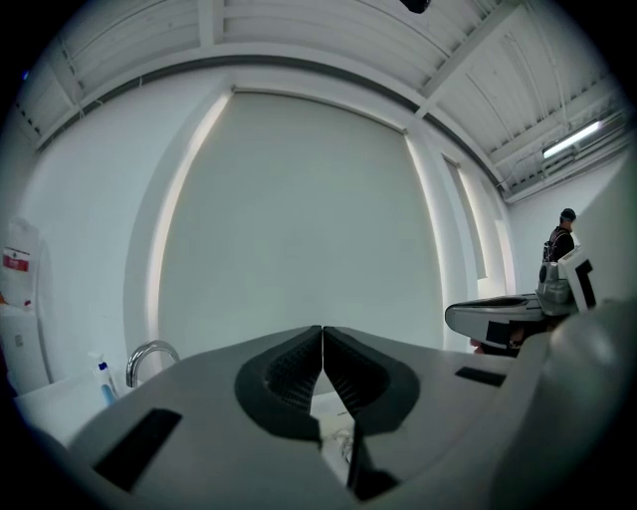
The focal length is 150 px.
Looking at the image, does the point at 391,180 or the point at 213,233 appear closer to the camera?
the point at 213,233

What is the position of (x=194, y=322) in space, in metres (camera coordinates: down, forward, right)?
(0.241, 0.417, -0.442)

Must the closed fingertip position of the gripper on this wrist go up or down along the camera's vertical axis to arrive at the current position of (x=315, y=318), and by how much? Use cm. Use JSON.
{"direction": "down", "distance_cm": 19.0}

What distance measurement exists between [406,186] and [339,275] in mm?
796

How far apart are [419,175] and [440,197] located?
0.858 ft

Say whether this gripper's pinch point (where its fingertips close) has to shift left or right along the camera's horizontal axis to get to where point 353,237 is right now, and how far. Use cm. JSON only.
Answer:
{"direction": "right", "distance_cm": 15.0}

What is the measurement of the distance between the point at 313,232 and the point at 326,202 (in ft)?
0.544

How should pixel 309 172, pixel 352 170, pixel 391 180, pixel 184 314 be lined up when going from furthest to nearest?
pixel 391 180
pixel 352 170
pixel 309 172
pixel 184 314

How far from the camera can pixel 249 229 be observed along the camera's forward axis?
0.543 metres

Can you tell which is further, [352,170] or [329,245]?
[352,170]

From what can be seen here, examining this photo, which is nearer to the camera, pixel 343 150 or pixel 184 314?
pixel 184 314

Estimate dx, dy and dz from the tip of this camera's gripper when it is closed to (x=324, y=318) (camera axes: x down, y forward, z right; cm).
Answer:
(19.6, 44.9, 1.5)

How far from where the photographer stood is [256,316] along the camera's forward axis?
48.8 centimetres

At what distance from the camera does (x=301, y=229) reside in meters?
0.604

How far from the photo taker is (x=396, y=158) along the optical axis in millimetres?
927

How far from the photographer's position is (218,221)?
513mm

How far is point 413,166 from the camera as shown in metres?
0.985

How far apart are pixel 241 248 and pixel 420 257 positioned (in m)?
0.937

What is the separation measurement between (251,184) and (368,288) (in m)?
0.685

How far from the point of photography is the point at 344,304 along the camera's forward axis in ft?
1.955

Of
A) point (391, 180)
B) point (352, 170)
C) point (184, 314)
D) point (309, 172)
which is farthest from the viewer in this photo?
point (391, 180)

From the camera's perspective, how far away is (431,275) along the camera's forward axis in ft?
2.655

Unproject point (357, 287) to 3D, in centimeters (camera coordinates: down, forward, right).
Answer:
(14.2, 62.9, 16.7)

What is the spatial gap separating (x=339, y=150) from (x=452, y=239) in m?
0.912

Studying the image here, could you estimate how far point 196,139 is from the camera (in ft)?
1.689

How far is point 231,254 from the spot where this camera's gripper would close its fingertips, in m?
0.518

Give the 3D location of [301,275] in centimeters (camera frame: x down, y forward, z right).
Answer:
(8.0, 56.7, -6.9)
